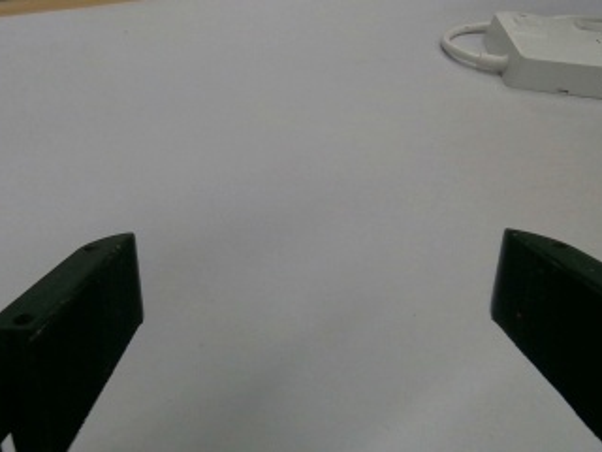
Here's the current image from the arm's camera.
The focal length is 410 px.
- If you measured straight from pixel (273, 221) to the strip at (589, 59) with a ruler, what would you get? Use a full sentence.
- The vector from pixel (273, 221) to the strip at (589, 59) has a length of 27.5 cm.
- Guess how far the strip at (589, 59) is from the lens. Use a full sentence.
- The z-distance from the camera to the strip at (589, 59) is 31.0 cm.
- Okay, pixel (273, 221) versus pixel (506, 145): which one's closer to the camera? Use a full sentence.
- Comparing pixel (273, 221) and pixel (506, 145), the smaller distance from the camera belongs to pixel (273, 221).
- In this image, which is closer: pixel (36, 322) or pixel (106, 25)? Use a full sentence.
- Of pixel (106, 25) and pixel (36, 322), the one nearer the lens is pixel (36, 322).
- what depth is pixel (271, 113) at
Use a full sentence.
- Pixel (271, 113) appears at a camera distance of 26.3 cm.
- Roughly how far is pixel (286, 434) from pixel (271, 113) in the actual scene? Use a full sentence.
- The 3D distance between pixel (286, 434) and pixel (271, 113) comes to 19.1 cm.
